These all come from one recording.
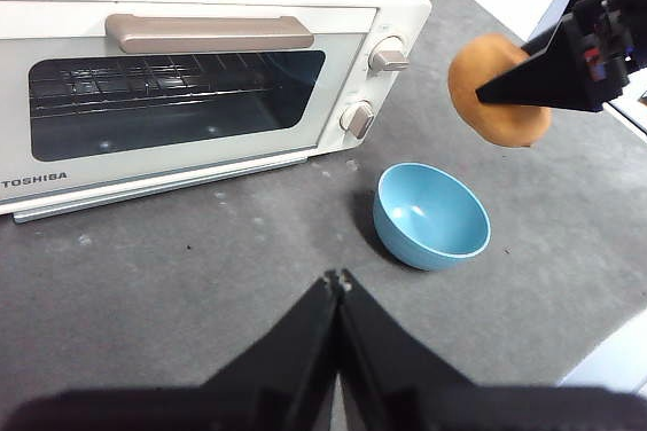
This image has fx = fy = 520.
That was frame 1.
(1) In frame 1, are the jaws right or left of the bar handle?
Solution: right
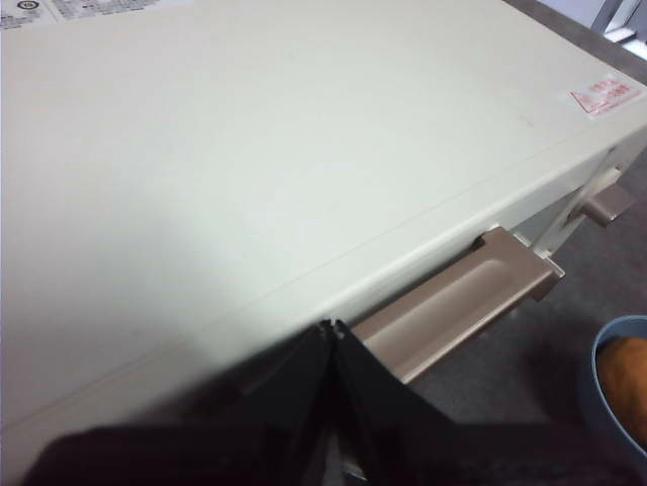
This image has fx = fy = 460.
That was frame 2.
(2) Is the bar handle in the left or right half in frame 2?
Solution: right
